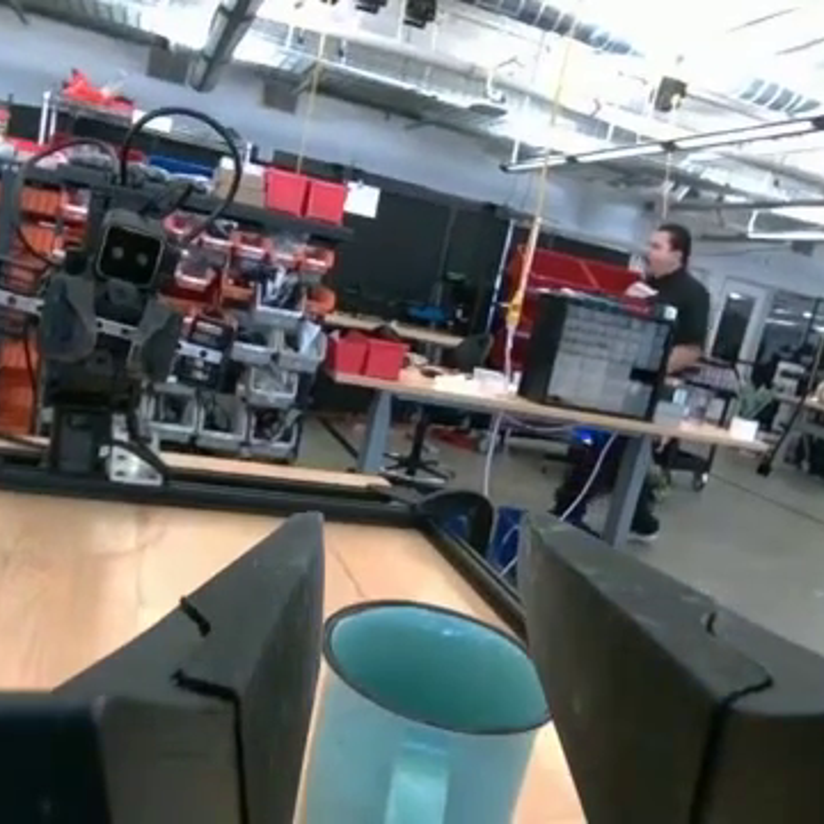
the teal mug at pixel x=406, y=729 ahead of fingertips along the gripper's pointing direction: 136 millimetres.
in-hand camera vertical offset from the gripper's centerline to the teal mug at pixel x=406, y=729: Down: 164 millimetres.
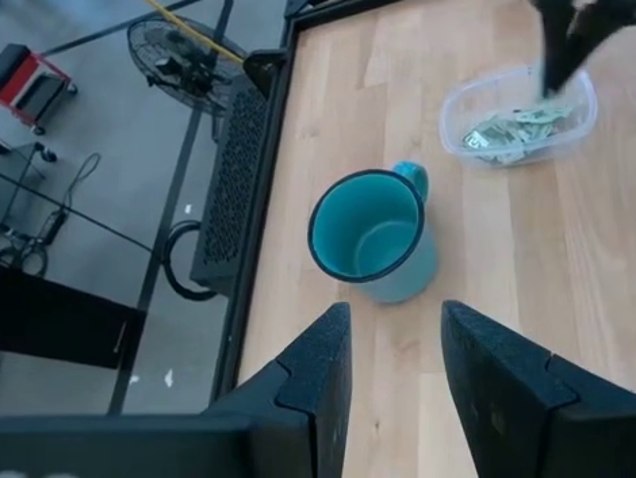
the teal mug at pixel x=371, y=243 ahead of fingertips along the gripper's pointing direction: 356 millimetres.
